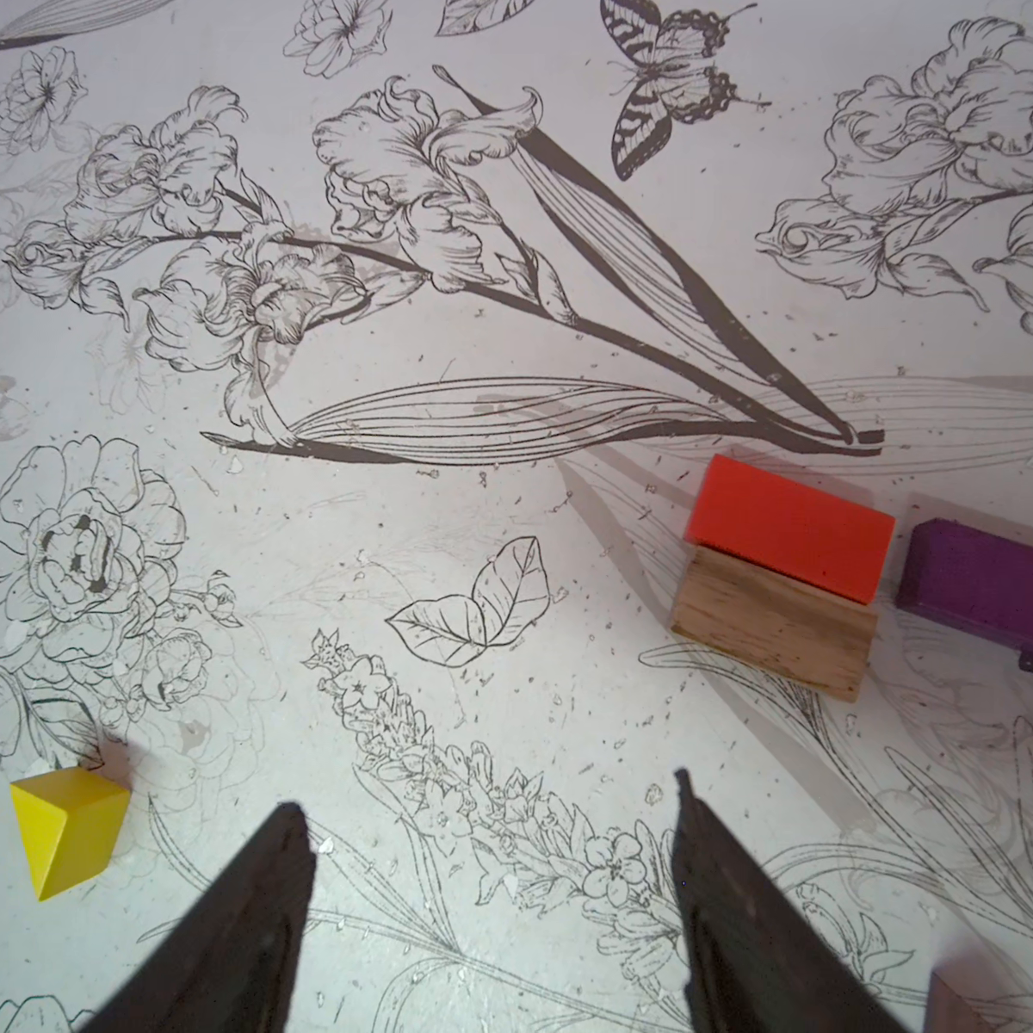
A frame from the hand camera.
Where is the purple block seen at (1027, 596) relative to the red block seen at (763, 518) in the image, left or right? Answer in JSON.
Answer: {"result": "right"}
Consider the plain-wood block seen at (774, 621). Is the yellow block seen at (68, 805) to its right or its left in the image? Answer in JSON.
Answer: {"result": "left"}
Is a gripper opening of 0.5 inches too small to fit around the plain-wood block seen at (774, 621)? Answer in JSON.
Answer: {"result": true}
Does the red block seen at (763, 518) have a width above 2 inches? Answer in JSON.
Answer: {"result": false}
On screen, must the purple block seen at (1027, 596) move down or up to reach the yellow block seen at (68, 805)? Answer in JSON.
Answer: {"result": "down"}
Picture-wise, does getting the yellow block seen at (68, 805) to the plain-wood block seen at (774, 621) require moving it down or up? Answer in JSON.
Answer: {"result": "up"}
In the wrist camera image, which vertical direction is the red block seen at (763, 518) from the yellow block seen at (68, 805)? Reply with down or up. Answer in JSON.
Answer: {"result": "up"}
